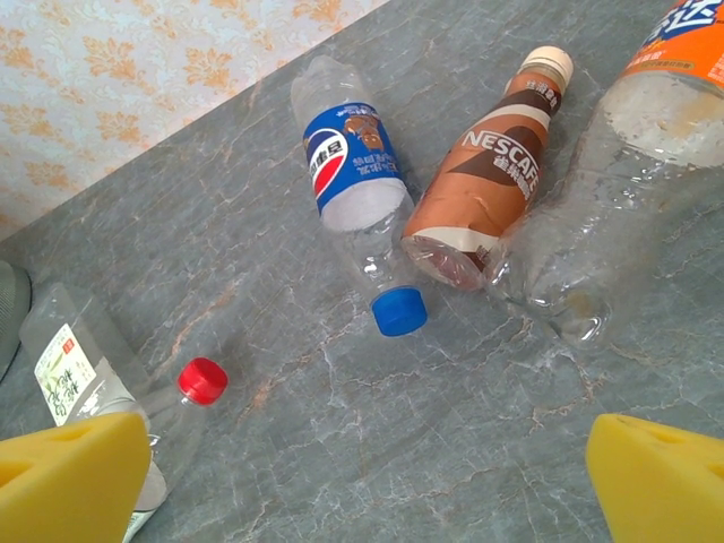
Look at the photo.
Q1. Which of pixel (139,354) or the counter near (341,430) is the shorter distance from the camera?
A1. counter near (341,430)

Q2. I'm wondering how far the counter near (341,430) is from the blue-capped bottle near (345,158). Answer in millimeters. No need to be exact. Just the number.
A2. 179

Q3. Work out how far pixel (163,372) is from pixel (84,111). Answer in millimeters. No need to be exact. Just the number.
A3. 327

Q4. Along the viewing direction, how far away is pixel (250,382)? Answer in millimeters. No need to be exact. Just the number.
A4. 335

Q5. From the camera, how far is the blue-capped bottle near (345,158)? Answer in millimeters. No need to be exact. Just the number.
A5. 296

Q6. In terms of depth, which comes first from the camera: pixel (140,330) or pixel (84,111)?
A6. pixel (140,330)

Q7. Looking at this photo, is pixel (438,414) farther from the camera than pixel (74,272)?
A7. no

